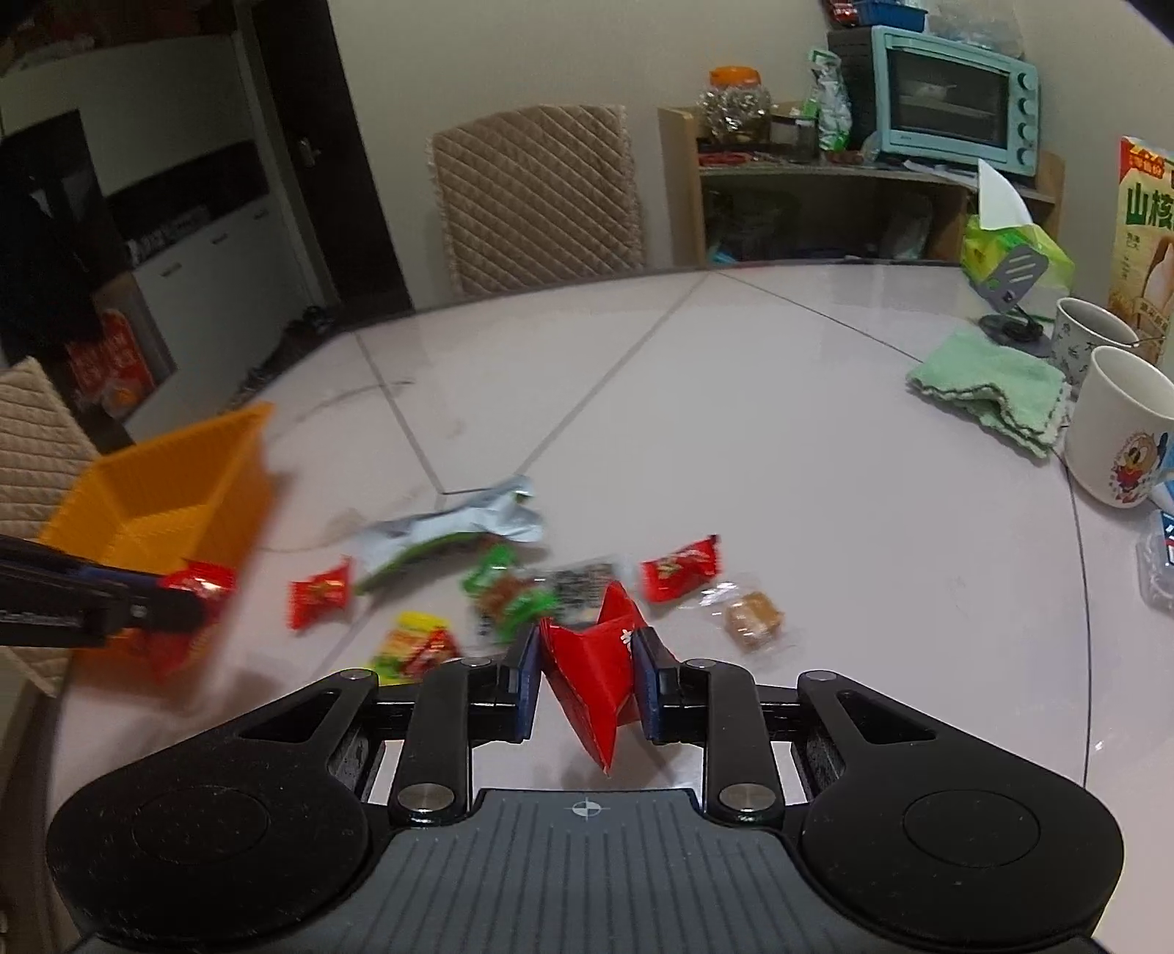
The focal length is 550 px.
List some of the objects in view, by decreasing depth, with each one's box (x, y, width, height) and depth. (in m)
beige quilted chair: [427, 106, 217, 191]; 1.032 m
orange plastic box: [39, 404, 234, 171]; 0.396 m
silver snack packet: [351, 476, 193, 117]; 0.306 m
green cloth: [907, 328, 161, 129]; 0.300 m
yellow snack packet: [368, 611, 93, 74]; 0.256 m
silver snack packet: [534, 557, 87, 72]; 0.253 m
green wrapped candy: [462, 544, 96, 97]; 0.239 m

